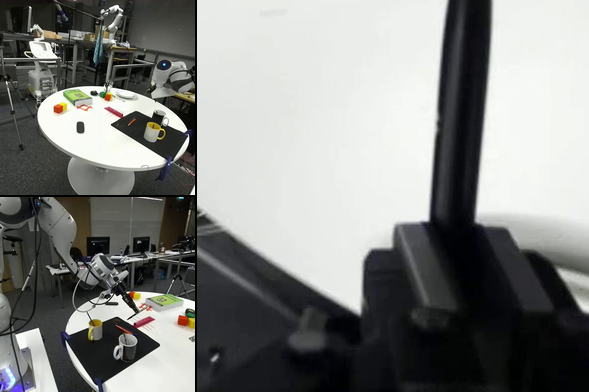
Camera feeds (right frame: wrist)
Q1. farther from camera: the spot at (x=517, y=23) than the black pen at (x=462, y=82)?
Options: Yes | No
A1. Yes

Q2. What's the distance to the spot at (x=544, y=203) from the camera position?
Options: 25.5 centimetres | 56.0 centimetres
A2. 56.0 centimetres

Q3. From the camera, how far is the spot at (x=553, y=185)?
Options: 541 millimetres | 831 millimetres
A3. 541 millimetres

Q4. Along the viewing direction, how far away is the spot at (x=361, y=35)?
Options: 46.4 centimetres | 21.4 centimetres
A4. 46.4 centimetres

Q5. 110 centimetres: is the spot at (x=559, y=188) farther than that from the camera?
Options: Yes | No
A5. No

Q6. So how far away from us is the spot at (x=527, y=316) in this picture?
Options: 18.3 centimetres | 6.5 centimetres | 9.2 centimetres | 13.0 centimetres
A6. 13.0 centimetres

